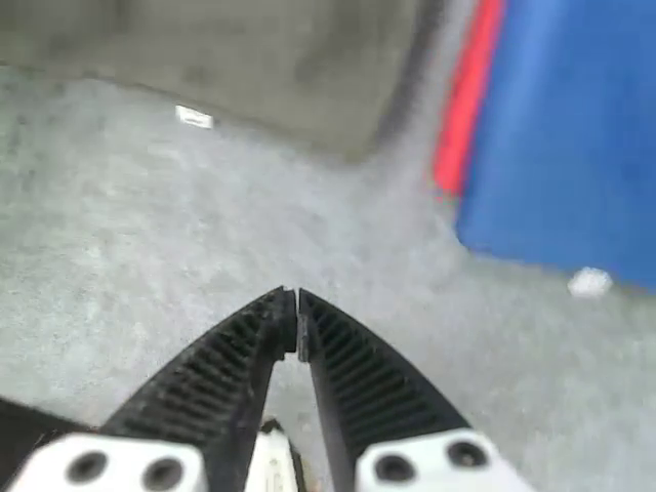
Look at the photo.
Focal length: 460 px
What's the z-distance of the surface at (361, 346) from the camera?
The camera sees the surface at (361, 346) at a depth of 10.7 centimetres.

Need depth of the surface at (272, 383) from the camera.
Seen from the camera, the surface at (272, 383) lies at a depth of 25.6 centimetres.

Tell me the depth offset from the surface at (177, 414) to the surface at (56, 306).
Along the optical axis, the surface at (56, 306) is offset behind the surface at (177, 414) by 15.3 centimetres.

what depth is the surface at (495, 270) at
The distance from the camera to the surface at (495, 270) is 22.7 centimetres.

What distance is there between the surface at (361, 346) and the surface at (177, 414)?
distance from the surface at (361, 346) to the surface at (177, 414) is roughly 4.2 centimetres

The surface at (338, 70) and the surface at (181, 322): which one is nearer to the camera?
Of the surface at (338, 70) and the surface at (181, 322), the shallower in depth is the surface at (338, 70).

Taking depth into account, what's the distance between the surface at (56, 306) and the surface at (338, 70)?
distance from the surface at (56, 306) to the surface at (338, 70) is roughly 18.3 centimetres

